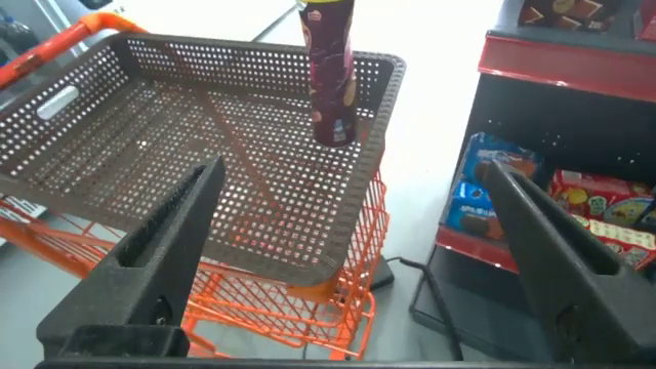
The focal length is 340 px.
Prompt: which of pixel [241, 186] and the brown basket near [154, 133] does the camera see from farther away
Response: The brown basket near [154, 133] lies farther out.

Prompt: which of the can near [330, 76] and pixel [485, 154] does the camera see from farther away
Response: Pixel [485, 154] lies farther out.

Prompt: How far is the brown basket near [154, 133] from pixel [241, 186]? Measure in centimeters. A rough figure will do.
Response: Approximately 19cm.

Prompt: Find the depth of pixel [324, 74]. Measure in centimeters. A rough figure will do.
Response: About 38cm from the camera.

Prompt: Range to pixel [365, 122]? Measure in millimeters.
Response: Depth: 492mm.

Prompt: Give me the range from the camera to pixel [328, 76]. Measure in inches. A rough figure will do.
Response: Looks like 15in.

